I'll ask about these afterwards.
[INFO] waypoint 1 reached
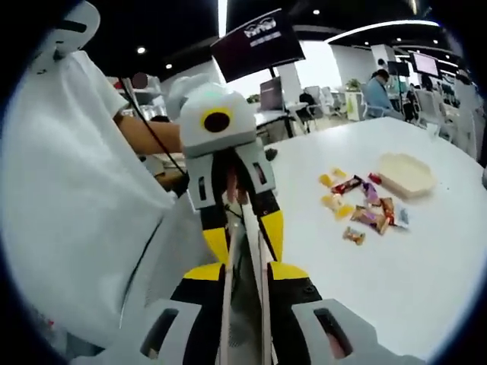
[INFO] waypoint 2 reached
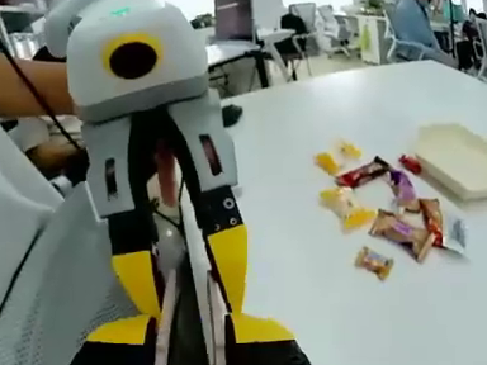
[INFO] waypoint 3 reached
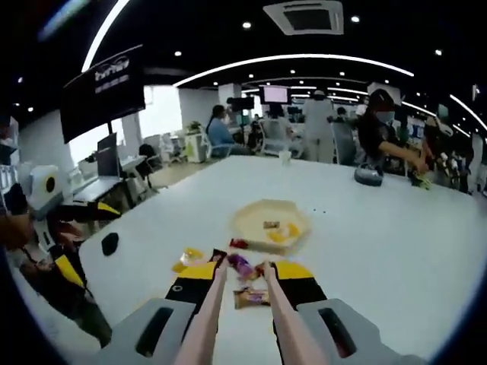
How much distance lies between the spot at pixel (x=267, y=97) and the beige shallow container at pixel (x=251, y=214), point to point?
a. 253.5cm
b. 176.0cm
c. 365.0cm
a. 253.5cm
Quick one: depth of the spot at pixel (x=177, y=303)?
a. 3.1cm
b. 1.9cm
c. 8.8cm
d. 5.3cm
d. 5.3cm
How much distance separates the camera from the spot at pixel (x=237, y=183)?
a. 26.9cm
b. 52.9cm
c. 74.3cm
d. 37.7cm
c. 74.3cm
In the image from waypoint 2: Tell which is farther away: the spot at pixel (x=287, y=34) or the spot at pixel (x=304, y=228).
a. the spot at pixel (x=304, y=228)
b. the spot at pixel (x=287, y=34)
b. the spot at pixel (x=287, y=34)
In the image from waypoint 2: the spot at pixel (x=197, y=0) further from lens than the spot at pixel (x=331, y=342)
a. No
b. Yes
b. Yes
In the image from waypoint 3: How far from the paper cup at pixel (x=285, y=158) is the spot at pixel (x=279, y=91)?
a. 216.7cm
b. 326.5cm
a. 216.7cm
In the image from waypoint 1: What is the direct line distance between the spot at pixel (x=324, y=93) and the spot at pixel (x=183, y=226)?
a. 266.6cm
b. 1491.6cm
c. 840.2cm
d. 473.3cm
d. 473.3cm
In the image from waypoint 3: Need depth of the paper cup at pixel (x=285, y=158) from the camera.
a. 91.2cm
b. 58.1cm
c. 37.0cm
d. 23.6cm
a. 91.2cm
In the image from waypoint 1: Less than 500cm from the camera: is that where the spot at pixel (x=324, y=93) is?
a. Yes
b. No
a. Yes
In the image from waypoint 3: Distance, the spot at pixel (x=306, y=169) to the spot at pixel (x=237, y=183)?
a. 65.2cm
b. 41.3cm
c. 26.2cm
b. 41.3cm
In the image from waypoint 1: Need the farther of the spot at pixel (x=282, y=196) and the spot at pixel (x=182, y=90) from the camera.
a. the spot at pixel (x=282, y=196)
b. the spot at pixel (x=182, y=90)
a. the spot at pixel (x=282, y=196)
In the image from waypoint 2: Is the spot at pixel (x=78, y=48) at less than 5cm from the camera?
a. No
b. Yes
a. No
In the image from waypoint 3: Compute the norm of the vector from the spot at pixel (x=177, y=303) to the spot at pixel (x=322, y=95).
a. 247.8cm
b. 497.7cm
a. 247.8cm
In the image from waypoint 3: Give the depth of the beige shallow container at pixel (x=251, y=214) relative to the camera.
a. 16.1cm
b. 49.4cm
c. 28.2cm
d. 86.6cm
b. 49.4cm
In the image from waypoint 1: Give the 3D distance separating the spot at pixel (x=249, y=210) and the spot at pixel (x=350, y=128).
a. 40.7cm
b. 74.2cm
b. 74.2cm
